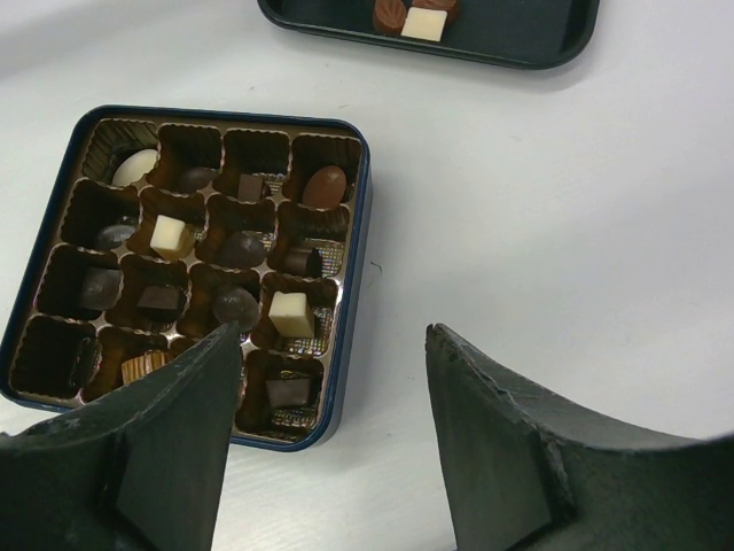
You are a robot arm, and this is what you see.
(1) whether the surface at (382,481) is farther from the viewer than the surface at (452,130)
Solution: no
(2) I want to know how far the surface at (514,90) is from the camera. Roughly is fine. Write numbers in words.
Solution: three hundred fifty-one millimetres
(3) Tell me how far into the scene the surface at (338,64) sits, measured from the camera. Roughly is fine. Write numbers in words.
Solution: three hundred sixty-five millimetres
